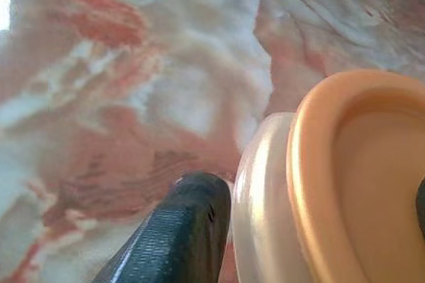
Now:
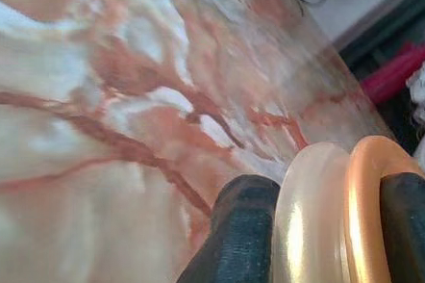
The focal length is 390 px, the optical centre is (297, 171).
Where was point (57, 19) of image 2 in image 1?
[3, 101]
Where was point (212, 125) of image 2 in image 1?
hidden
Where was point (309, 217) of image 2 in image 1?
moved
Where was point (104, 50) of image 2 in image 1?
[86, 136]
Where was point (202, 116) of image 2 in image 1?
hidden
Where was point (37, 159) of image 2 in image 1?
out of view
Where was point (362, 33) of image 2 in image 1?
out of view
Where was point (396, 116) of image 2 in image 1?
out of view
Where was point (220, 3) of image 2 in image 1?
[339, 22]
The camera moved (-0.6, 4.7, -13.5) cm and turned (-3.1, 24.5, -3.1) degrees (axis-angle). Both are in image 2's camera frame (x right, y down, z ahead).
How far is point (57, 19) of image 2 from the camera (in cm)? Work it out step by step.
In image 1: (3, 101)
Lens distortion: small
Corrected for the turn = (3, 101) rotated by (3.1, -24.5, 3.1) degrees = (-424, -11)
Disparity in x = -424 - 57 = -481 px
Pixels from centre = -424 - 297 = -721 px
Depth = (focal length * move right - pixels from centre * move ahead) / disparity = (390 * (-0.6) - (-721) * (-13.5)) / (-481) = (-234 - 9733.5) / (-481) = -9967.5 / (-481) = 20.7 cm
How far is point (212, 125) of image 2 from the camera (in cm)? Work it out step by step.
In image 1: hidden, so can't triangulate
Depth ~ 27.3 cm
